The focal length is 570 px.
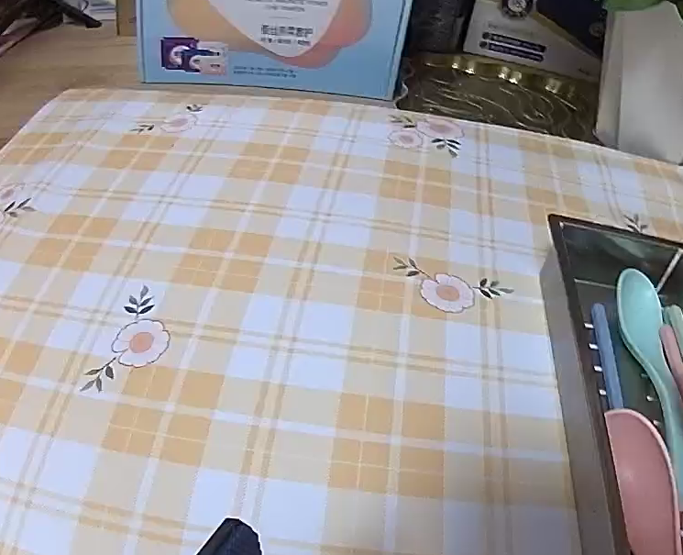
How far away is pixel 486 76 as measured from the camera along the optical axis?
623 mm

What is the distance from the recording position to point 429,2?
588 mm

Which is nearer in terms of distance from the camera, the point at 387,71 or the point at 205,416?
the point at 205,416

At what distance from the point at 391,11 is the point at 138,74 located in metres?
0.273

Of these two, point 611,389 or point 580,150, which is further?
point 580,150

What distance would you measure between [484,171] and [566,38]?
0.356 meters

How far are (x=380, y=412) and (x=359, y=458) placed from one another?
0.026 m

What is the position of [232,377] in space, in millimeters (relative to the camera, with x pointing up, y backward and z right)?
(-45, -263, -53)

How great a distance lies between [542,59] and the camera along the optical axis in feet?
2.145

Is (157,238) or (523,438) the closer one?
(523,438)

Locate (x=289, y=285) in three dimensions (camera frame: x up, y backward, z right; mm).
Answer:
(-4, -309, -29)

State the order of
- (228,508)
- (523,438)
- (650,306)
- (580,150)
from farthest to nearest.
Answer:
(580,150), (650,306), (523,438), (228,508)

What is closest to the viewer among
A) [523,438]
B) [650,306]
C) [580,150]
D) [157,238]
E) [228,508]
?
[228,508]

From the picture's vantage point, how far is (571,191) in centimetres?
40.6

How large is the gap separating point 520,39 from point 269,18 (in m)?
0.328

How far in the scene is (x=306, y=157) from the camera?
1.333 feet

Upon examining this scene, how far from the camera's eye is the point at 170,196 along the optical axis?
1.195 feet

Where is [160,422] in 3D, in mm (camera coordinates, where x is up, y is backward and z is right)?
(-62, -243, -85)

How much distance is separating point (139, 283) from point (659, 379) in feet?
0.934

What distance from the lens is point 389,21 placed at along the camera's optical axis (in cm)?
49.3

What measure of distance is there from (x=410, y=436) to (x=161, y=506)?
0.114m

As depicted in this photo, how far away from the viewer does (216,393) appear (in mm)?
255

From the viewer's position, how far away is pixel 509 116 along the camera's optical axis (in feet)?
1.795
